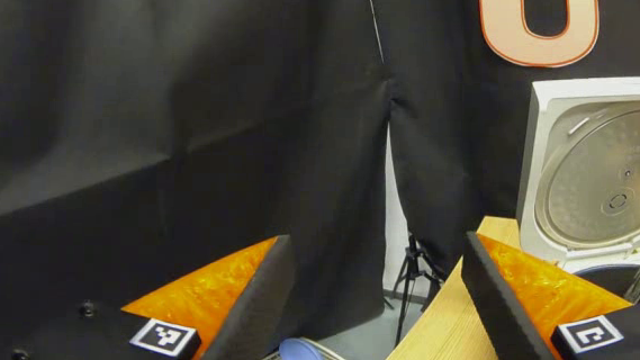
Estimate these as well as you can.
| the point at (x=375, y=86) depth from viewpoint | 96.4 centimeters |
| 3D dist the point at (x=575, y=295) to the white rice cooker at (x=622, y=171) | 30.9 centimeters |
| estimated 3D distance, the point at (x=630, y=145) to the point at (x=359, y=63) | 74.3 centimeters |
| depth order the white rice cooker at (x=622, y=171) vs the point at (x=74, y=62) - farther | The point at (x=74, y=62) |
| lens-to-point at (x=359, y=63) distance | 89.5 centimeters |
